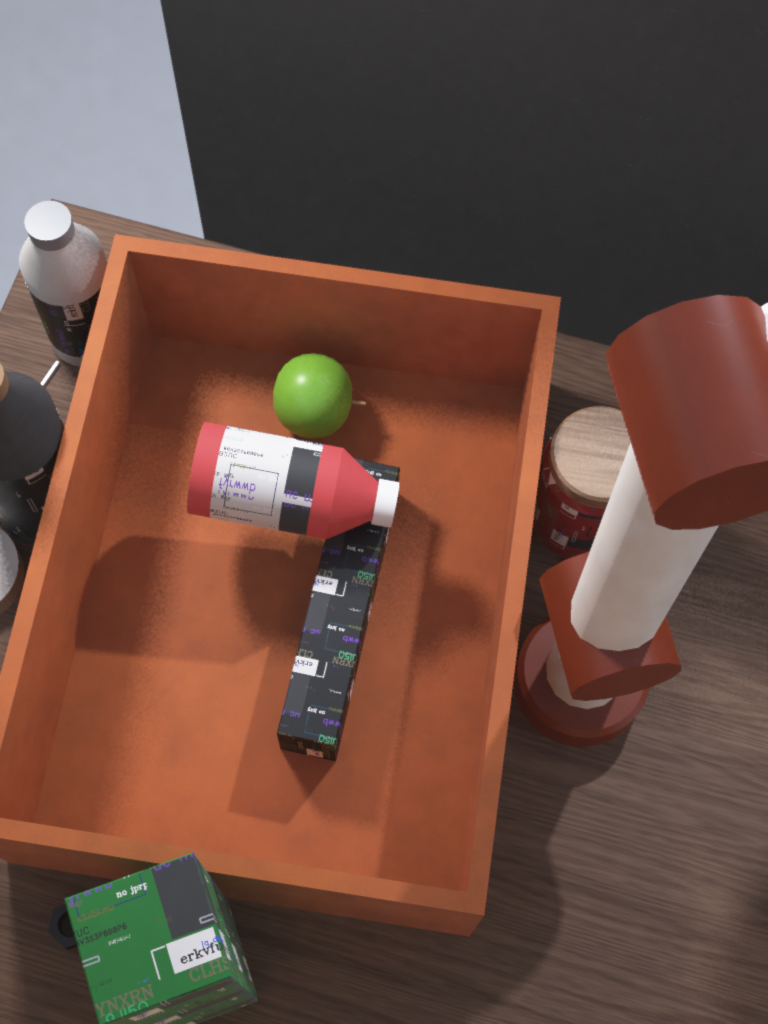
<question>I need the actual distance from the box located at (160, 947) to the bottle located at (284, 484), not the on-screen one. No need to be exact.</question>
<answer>31 cm</answer>
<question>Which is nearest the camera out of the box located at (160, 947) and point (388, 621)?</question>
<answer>the box located at (160, 947)</answer>
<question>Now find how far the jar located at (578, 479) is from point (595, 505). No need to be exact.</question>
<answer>2 cm</answer>
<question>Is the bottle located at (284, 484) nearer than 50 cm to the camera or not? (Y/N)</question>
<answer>N</answer>
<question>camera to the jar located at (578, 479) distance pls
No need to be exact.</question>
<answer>92 cm</answer>
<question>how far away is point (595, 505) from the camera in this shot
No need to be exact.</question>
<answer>92 cm</answer>
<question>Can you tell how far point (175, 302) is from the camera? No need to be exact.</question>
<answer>102 cm</answer>
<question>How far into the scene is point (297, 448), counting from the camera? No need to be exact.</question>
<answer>93 cm</answer>
